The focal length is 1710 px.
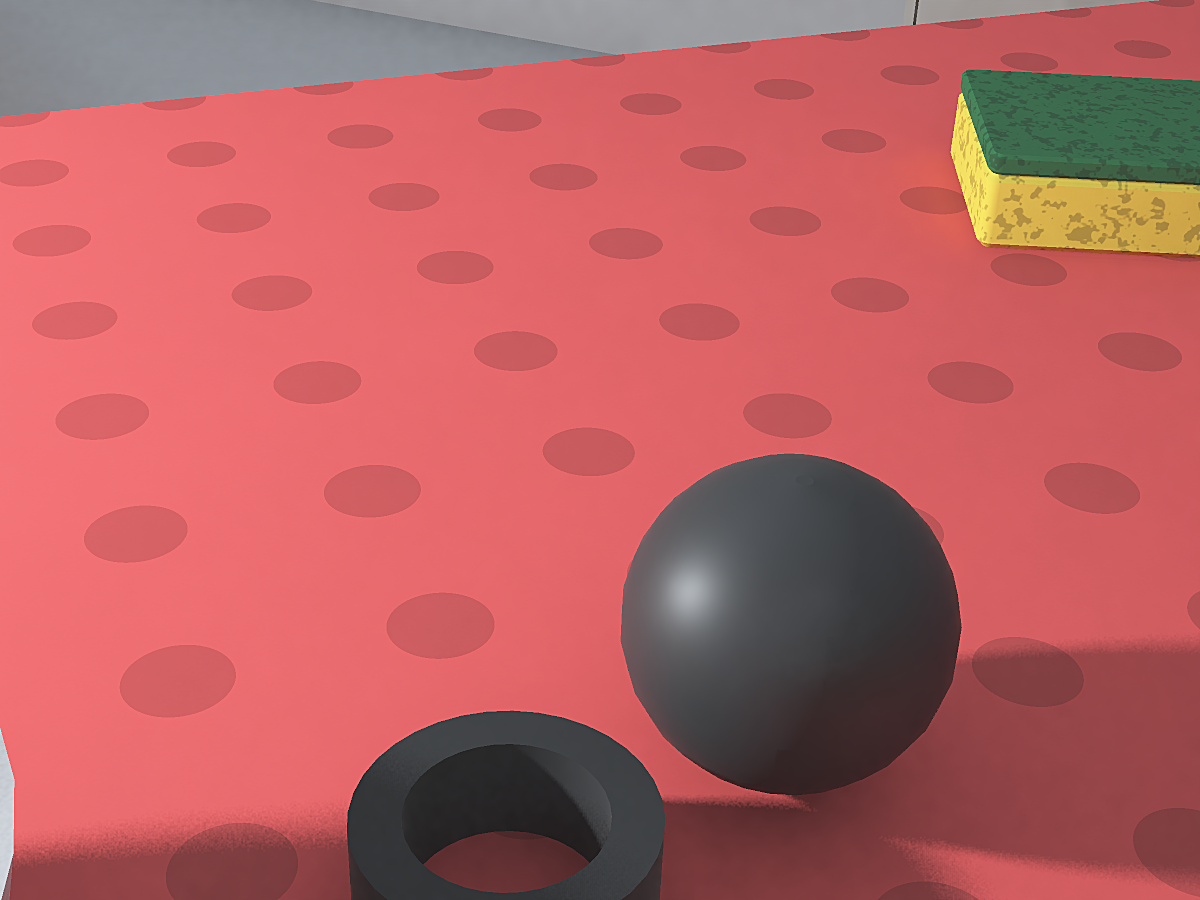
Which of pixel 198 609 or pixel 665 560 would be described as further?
pixel 198 609

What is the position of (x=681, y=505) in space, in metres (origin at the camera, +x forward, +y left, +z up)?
(0.280, -0.013, -0.009)

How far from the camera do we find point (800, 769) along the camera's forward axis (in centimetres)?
26.9

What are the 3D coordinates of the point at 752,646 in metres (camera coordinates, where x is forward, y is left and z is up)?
(0.261, -0.023, -0.030)

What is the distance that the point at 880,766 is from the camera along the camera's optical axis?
27.7cm

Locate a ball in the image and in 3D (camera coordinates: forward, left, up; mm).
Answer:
(790, 624), at (260, -29, -27)

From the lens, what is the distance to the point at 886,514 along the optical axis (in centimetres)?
27.2

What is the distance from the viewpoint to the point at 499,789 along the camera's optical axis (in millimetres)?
279

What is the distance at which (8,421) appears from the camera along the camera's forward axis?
0.390m

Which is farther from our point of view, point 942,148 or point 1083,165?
point 942,148

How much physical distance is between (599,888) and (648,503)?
132 millimetres

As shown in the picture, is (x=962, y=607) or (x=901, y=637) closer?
(x=901, y=637)

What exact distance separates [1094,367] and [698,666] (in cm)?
20.3

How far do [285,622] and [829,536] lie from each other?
0.118m

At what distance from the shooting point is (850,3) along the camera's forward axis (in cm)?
278.6

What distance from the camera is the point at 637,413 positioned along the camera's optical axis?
402 millimetres

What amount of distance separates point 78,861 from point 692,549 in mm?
111

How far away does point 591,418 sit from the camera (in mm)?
399
